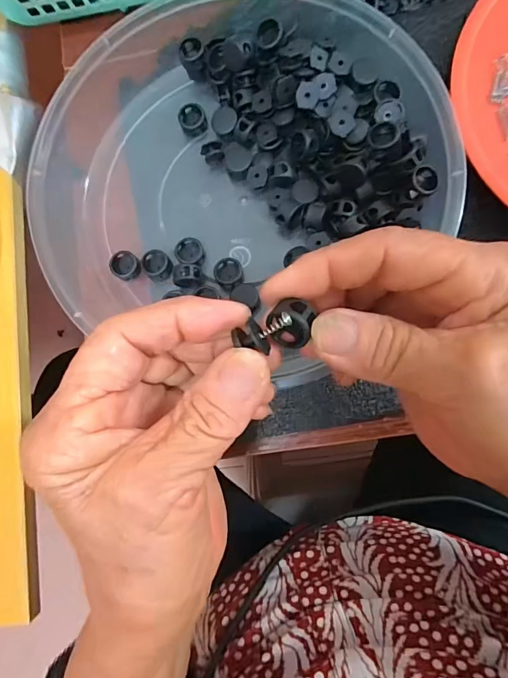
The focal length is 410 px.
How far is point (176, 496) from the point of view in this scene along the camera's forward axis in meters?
0.124

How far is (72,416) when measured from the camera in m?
0.126

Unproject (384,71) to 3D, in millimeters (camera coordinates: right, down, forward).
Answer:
(76, -156, 235)

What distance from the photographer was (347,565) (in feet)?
0.929

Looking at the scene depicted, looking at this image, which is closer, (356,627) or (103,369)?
(103,369)

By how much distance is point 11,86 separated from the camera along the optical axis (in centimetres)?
29.6

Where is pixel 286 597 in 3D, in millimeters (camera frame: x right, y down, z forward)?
(22, 174, 275)

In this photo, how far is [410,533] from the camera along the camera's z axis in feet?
0.995

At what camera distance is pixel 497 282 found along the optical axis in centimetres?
13.1

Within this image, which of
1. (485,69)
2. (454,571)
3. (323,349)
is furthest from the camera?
(454,571)

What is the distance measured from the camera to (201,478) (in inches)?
5.19

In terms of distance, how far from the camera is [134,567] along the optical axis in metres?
0.124

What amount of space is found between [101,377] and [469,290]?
12.4cm

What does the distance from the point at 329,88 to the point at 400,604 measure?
0.311 metres

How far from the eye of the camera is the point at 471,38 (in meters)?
0.228

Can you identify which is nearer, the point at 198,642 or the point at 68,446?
the point at 68,446

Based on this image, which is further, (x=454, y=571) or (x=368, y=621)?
(x=454, y=571)

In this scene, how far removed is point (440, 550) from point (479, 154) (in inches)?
10.27

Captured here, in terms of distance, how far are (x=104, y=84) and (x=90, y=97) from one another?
14 mm

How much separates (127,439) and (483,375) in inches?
4.42

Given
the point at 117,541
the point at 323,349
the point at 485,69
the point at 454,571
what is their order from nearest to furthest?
the point at 117,541 → the point at 323,349 → the point at 485,69 → the point at 454,571

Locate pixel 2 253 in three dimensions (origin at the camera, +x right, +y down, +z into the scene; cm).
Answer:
(-17.2, -5.8, 27.8)
